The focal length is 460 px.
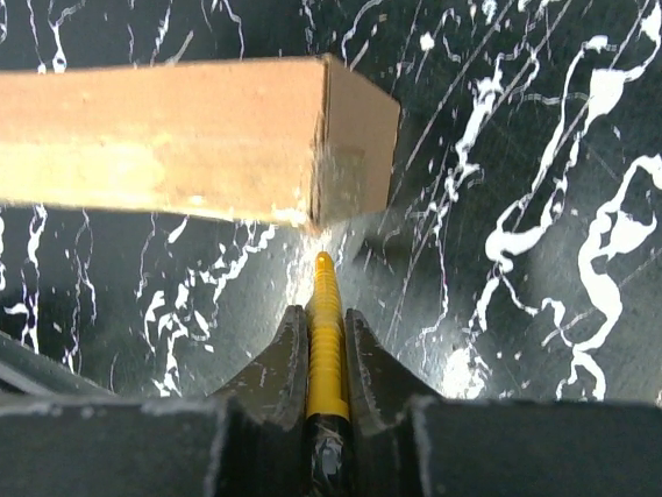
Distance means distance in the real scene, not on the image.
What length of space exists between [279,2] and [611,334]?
8.93 inches

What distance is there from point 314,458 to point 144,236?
22.9 centimetres

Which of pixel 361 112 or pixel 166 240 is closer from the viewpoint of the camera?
pixel 361 112

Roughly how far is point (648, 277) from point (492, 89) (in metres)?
0.107

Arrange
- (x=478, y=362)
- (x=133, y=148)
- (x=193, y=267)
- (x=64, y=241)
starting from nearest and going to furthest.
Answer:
1. (x=133, y=148)
2. (x=478, y=362)
3. (x=193, y=267)
4. (x=64, y=241)

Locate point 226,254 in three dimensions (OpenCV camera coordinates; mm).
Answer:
(-60, 4, 263)

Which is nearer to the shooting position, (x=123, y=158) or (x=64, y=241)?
(x=123, y=158)

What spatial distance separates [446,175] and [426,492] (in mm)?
198

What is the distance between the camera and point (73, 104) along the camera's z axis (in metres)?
0.170

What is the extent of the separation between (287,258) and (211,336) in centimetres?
7.1

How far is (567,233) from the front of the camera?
0.203m

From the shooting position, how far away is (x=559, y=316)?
0.207 m

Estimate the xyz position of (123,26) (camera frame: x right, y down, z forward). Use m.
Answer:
(-0.121, -0.130, 0.269)

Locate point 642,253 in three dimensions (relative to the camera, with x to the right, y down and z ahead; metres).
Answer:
(0.135, 0.002, 0.193)

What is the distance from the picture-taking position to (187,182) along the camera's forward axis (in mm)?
158

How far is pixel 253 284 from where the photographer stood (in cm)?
25.9

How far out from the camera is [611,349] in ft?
0.659

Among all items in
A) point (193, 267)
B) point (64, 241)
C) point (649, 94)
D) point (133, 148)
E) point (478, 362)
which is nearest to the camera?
point (133, 148)

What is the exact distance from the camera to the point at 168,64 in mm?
262

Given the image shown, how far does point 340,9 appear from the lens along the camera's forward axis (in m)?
0.226

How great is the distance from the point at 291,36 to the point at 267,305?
0.470ft

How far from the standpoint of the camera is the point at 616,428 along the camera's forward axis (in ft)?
0.107

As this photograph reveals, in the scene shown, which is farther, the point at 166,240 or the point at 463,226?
the point at 166,240
